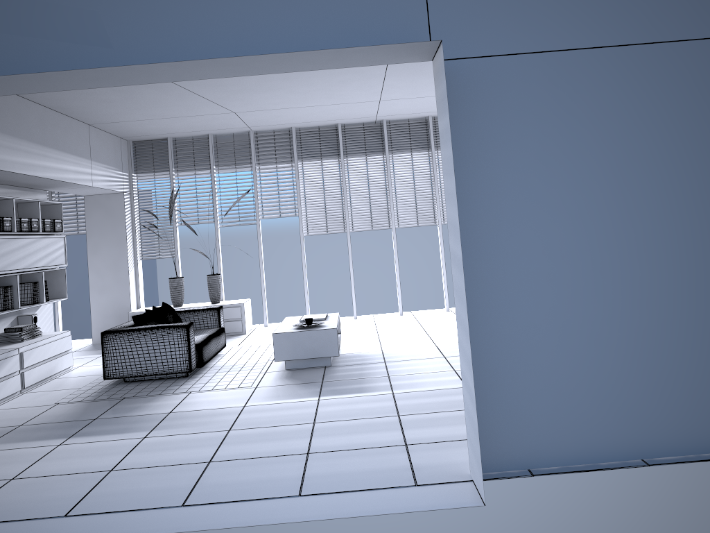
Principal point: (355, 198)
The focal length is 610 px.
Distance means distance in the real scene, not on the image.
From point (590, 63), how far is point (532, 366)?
5.50 ft

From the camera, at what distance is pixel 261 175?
31.7ft

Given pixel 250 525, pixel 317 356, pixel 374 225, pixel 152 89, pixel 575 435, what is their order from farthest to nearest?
1. pixel 374 225
2. pixel 152 89
3. pixel 317 356
4. pixel 575 435
5. pixel 250 525

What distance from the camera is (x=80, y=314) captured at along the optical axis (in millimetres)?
17104

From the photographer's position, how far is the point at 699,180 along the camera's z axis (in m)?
3.32

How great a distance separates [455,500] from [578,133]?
1.99 meters

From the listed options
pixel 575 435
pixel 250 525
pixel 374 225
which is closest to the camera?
pixel 250 525

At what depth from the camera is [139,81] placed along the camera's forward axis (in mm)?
3274

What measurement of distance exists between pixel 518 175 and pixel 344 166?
6315mm

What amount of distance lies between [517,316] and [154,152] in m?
7.66

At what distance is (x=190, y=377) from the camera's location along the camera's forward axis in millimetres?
6208

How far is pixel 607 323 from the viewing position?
327cm

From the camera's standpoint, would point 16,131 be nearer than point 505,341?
No

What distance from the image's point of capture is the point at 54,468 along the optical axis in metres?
3.86

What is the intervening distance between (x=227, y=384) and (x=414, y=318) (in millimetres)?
3795

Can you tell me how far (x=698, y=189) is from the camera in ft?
10.9

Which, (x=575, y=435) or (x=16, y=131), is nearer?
(x=575, y=435)

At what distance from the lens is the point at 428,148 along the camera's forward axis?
9.67 metres

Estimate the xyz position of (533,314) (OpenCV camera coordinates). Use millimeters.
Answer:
(957, 619, 3276)

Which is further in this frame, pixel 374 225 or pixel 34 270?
pixel 374 225

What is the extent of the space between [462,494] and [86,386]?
4.54 m

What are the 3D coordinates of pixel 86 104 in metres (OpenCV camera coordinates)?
(-3.10, -1.09, 7.06)

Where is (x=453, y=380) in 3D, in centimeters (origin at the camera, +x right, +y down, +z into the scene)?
(84, 155, 520)
